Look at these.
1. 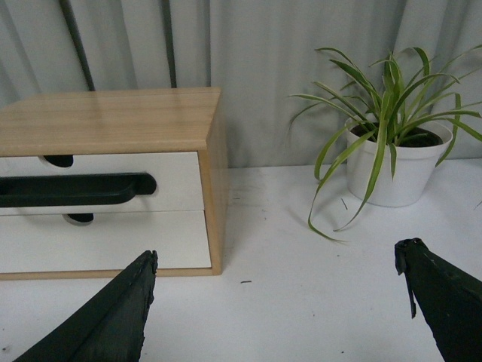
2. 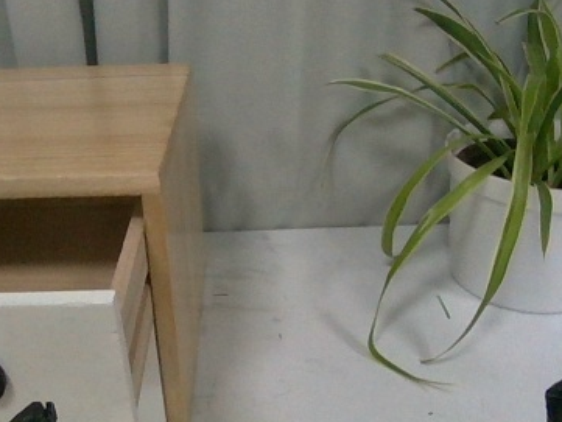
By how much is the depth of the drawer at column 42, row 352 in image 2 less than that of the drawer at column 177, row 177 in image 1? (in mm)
85 mm

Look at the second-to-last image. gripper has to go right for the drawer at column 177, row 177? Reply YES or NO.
NO

